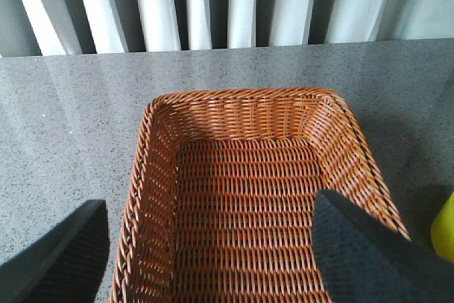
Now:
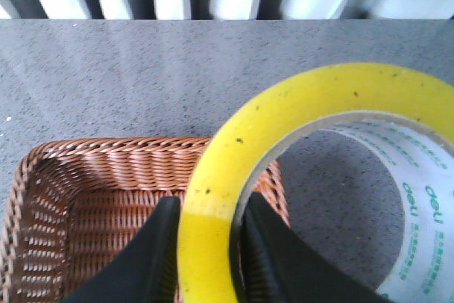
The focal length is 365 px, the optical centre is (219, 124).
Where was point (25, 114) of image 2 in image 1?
[138, 103]
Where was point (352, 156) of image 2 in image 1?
[407, 120]
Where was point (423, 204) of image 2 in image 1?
out of view
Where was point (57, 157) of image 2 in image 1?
[172, 103]
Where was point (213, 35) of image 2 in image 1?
[275, 54]
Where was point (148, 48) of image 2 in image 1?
[226, 63]
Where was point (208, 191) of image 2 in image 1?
moved
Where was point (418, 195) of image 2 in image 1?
out of view
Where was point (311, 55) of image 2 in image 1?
[357, 62]
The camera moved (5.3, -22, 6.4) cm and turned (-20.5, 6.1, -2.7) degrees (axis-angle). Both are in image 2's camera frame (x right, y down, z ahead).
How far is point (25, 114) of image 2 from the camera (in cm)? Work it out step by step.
In image 1: (138, 103)
Lens distortion: small
With the camera's turn undone = (138, 103) rotated by (20.5, -6.1, 2.7) degrees = (90, -46)
Parallax in y = -46 − 114 = -160 px
Pixels from centre = -46 − 124 = -170 px
Depth = (focal length × move down − pixels from centre × move ahead) / parallax = (365 × (-22) − (-170) × 6.4) / (-160) = (-8030 − (-1088)) / (-160) = -6942 / (-160) = 43.4 cm
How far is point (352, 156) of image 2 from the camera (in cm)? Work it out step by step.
In image 1: (407, 120)
Lens distortion: small
With the camera's turn undone = (407, 120) rotated by (20.5, -6.1, 2.7) degrees = (373, -5)
Parallax in y = -5 − 156 = -161 px
Pixels from centre = -5 − 124 = -129 px
Depth = (focal length × move down − pixels from centre × move ahead) / parallax = (365 × (-22) − (-129) × 6.4) / (-161) = (-8030 − (-825.6)) / (-161) = -7204.4 / (-161) = 44.7 cm
